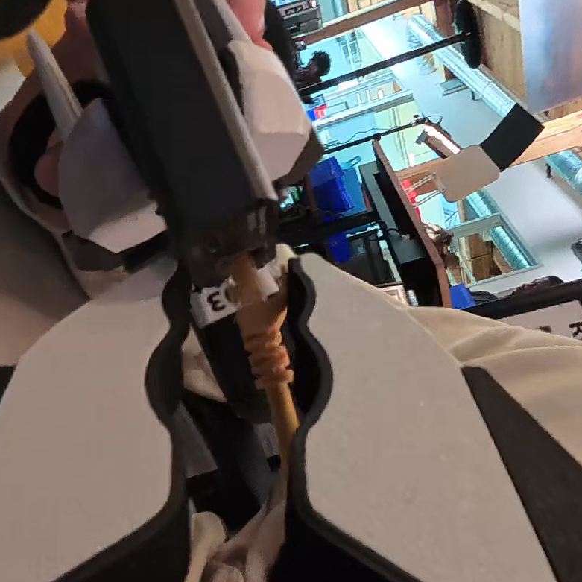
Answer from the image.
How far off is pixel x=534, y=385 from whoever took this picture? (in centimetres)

approx. 45.6 cm

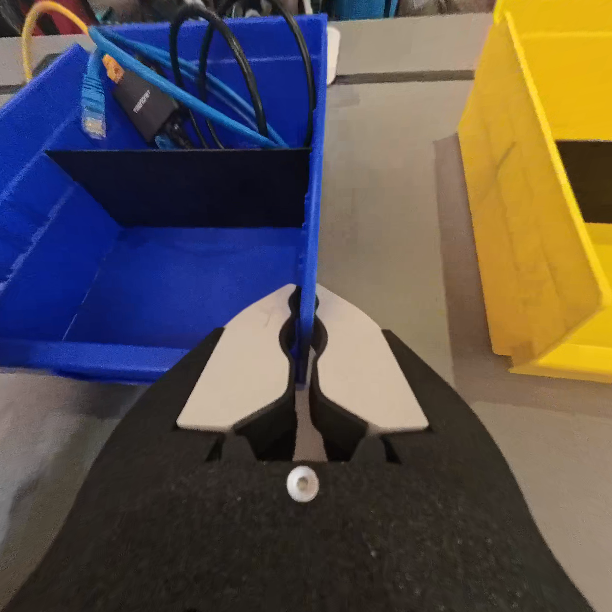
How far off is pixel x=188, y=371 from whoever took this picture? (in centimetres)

approx. 7.7 cm

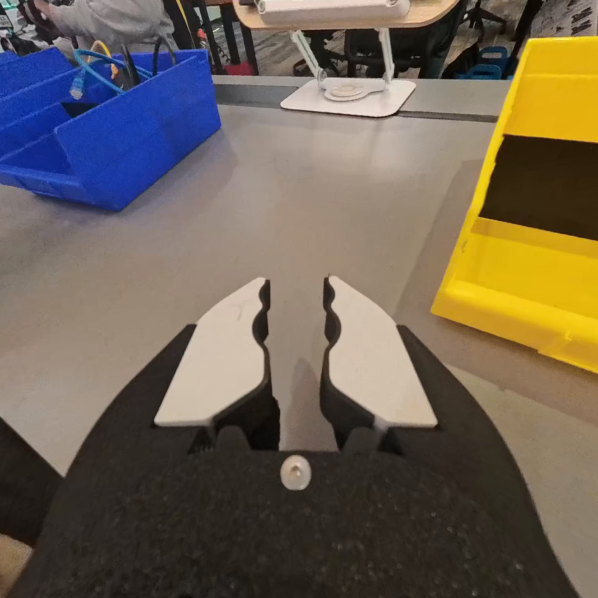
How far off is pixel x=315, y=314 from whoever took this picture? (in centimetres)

approx. 21.4 cm

